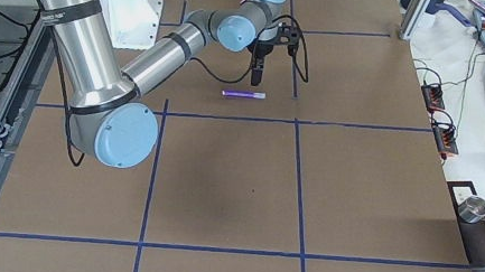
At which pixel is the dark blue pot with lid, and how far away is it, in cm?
(437, 3), 163.4 cm
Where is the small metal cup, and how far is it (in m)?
(473, 209), 1.088 m
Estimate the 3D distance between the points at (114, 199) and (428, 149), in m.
0.89
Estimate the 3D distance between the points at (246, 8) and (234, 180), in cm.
45.7
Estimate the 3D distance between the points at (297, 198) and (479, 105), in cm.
79.4
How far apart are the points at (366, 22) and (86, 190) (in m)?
1.12
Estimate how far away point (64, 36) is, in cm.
65.0
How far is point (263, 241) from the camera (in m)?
1.03
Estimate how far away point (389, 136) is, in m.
1.22
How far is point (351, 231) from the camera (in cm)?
104.4
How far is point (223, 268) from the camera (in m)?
0.99
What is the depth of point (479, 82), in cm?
146.7
